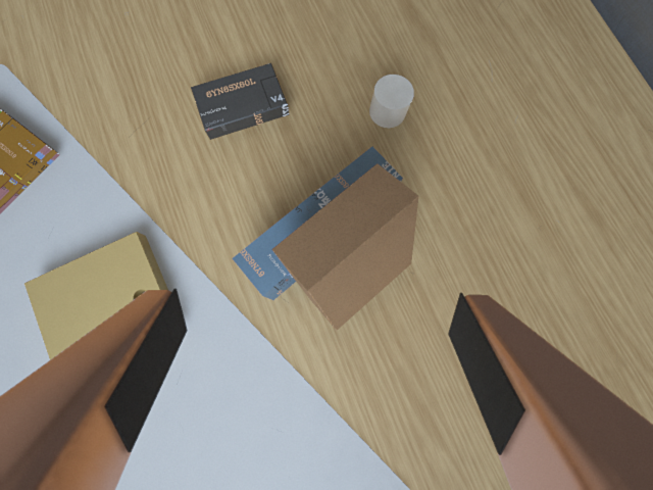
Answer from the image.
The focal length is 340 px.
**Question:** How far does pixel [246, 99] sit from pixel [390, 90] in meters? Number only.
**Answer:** 0.12

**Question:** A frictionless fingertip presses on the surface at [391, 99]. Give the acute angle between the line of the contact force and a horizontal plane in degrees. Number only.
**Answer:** 90

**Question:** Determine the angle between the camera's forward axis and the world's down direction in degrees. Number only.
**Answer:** 12

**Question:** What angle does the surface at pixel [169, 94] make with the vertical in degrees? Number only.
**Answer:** 90

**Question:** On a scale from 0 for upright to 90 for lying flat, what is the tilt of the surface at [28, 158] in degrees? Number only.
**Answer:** 90

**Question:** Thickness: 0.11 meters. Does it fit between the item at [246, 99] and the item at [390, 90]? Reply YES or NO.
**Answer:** NO

